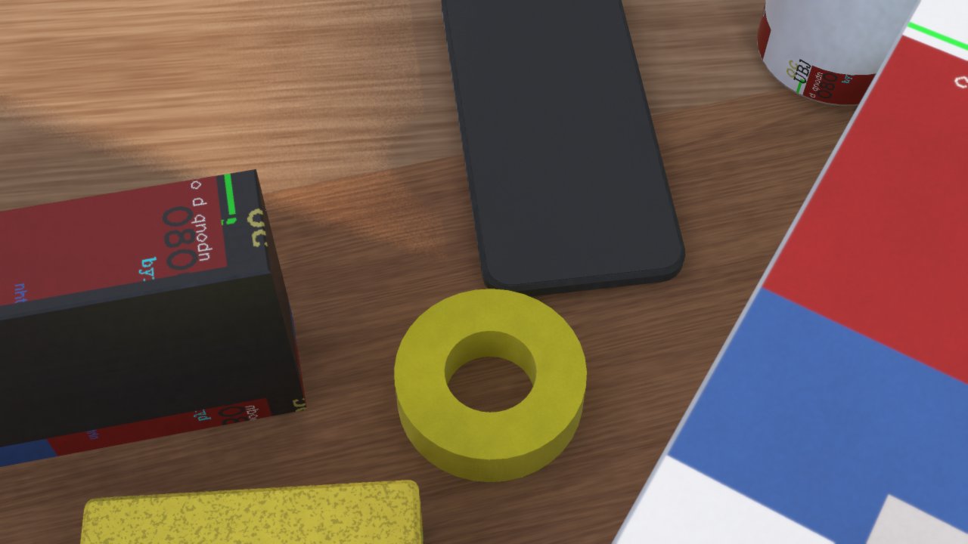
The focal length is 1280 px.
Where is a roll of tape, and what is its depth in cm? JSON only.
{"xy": [486, 434], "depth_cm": 43.1}
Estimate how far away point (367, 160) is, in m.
0.52
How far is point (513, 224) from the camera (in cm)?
49.0
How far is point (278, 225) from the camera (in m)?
0.50
